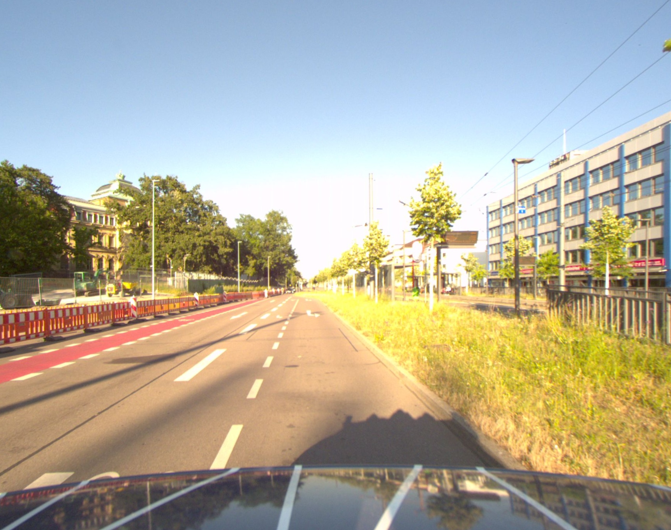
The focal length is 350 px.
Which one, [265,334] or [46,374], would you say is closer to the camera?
[46,374]

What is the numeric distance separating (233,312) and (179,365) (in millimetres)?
16216

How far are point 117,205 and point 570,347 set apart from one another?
231 feet

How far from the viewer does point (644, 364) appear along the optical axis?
552 cm

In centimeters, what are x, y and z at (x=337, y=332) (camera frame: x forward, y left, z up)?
(1248, 1, -239)

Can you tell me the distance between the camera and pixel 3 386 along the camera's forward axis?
5.89 meters

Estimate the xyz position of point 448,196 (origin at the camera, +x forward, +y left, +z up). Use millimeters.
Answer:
(12954, -3768, 2325)

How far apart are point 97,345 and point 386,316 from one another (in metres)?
10.8

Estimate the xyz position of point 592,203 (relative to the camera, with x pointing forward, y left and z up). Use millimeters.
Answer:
(50610, -32744, 7691)

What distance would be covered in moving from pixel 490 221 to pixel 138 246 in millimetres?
71797

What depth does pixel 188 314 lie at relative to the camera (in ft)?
73.9

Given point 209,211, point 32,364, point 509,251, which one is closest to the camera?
point 32,364

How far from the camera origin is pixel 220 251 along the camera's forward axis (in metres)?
66.3

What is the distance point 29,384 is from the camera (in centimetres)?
606

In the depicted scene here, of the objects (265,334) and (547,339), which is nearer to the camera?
(547,339)

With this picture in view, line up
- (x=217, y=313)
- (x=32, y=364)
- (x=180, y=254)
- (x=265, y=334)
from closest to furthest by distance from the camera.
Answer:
(x=32, y=364), (x=265, y=334), (x=217, y=313), (x=180, y=254)

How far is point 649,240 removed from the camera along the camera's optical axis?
4247cm

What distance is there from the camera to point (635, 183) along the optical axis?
44437 mm

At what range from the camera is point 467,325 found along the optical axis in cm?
1109

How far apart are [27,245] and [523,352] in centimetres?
4793

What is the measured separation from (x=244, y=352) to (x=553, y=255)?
171ft

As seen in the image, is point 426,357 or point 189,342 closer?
point 426,357

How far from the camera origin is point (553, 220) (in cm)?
5783
